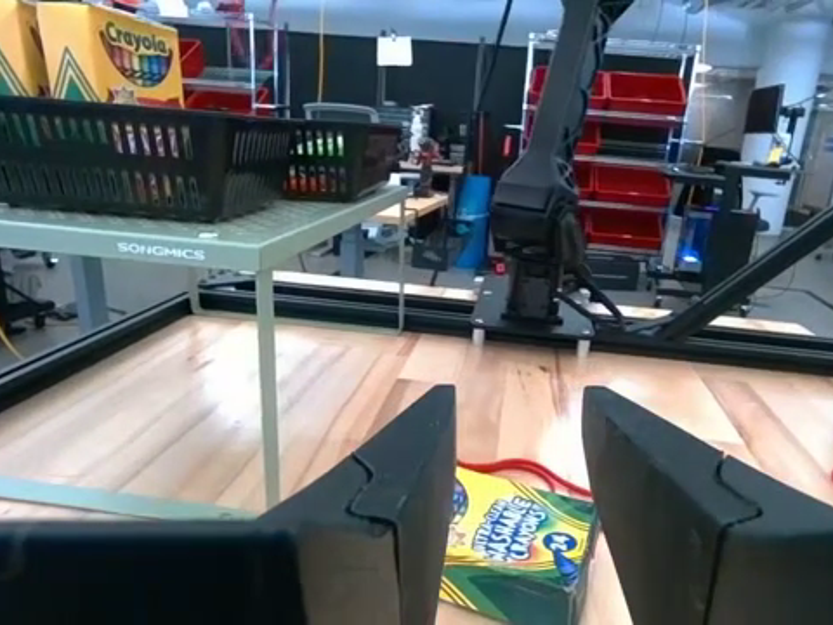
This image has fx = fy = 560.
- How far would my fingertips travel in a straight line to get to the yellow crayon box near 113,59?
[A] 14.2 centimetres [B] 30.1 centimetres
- B
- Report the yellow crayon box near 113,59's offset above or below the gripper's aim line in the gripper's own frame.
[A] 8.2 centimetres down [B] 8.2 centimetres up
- B
